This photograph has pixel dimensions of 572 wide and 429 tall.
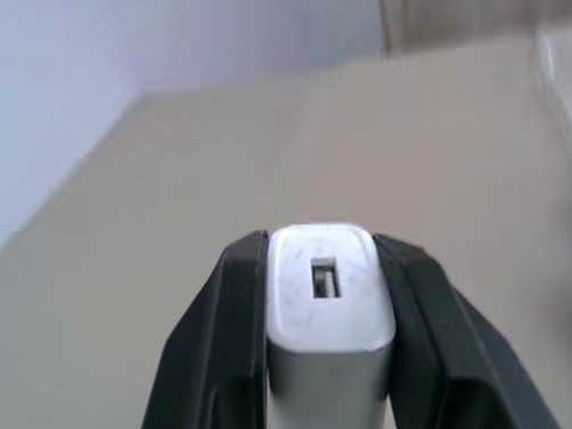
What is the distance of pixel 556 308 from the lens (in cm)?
30.5

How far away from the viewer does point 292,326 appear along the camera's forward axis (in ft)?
0.23

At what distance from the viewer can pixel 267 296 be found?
2.99 inches

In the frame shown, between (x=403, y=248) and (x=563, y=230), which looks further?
(x=563, y=230)

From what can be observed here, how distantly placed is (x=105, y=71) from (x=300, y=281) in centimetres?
79.0

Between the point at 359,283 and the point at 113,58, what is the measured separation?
81.6 cm

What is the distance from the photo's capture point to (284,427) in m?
0.08

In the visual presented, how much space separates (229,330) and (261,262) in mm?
18

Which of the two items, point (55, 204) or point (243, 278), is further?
point (55, 204)

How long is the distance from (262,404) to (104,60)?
0.81 meters

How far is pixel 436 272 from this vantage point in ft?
0.25

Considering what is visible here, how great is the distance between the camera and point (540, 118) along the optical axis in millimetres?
467

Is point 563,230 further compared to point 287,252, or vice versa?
point 563,230

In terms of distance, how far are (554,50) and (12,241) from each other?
0.74 m

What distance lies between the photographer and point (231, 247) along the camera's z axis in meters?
0.09

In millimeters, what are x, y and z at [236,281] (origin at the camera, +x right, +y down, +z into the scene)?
(-8, 11, 76)

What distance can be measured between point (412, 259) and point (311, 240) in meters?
0.02

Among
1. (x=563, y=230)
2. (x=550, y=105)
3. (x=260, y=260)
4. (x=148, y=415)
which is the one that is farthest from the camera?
(x=550, y=105)

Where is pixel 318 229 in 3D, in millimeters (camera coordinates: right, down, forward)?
(7, 3, 91)

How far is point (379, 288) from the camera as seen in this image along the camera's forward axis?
78 millimetres

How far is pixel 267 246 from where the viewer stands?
89 mm

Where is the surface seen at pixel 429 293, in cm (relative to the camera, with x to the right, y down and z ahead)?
(2.3, 1.3, 7.2)

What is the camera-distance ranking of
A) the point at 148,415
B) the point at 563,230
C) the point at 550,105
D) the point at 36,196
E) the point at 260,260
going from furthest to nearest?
the point at 36,196
the point at 550,105
the point at 563,230
the point at 260,260
the point at 148,415
